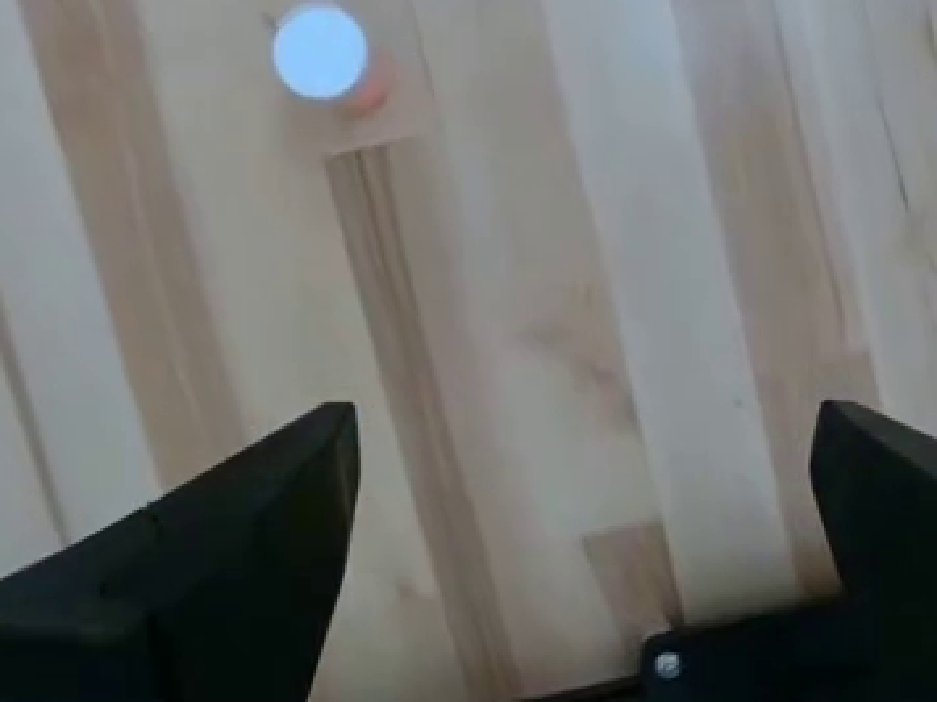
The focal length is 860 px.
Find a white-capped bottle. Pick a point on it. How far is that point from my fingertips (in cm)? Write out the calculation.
Where the fingertips would meet: pixel (595, 443), depth: about 10.9 cm
White-capped bottle: pixel (319, 56), depth: about 23.9 cm
Ahead = object depth - fingertip depth = 23.9 - 10.9 = 13.0 cm
Right of the fingertips: about -6.5 cm
Down from the fingertips: about -8.6 cm
Distance = sqrt(ahead^2 + right^2 + down^2) = sqrt(13.0^2 + (-6.5)^2 + (-8.6)^2) = 16.9 cm
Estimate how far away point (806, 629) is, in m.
0.303
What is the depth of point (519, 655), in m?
0.325
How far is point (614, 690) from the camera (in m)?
0.323
